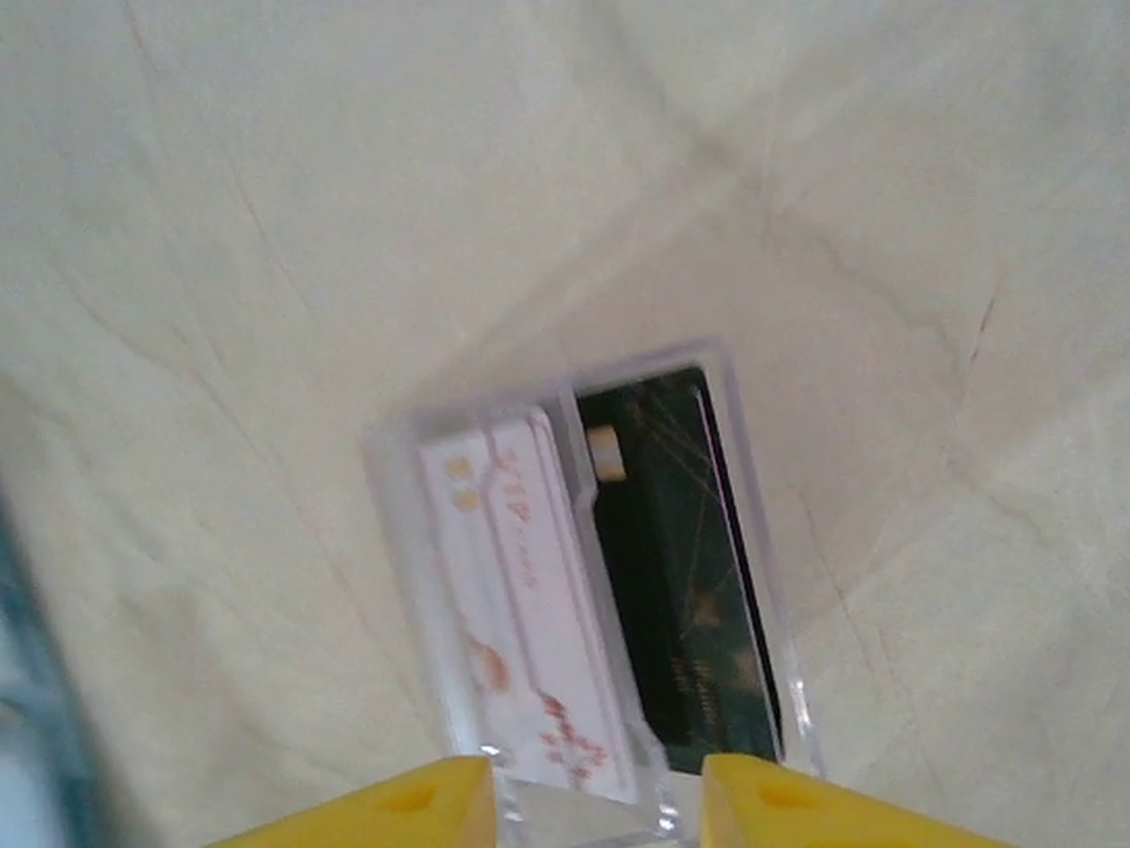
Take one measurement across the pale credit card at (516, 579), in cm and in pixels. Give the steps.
True size ≈ 8.8 cm
Edge pixels: (480, 431), (568, 787)
Size in pixels = √((568 − 480)² + (787 − 431)²) = 367 px
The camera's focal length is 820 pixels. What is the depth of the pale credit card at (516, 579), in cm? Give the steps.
Distance = focal length × true size ÷ size in pixels = 820 × 8.8 ÷ 367 = 19.7 cm
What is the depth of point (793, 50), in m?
0.22
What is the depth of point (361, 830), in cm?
7.2
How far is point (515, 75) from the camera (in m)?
0.21
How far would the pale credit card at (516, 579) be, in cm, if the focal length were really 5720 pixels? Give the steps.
Distance = focal length × true size ÷ size in pixels = 5720 × 8.8 ÷ 367 = 137.2 cm
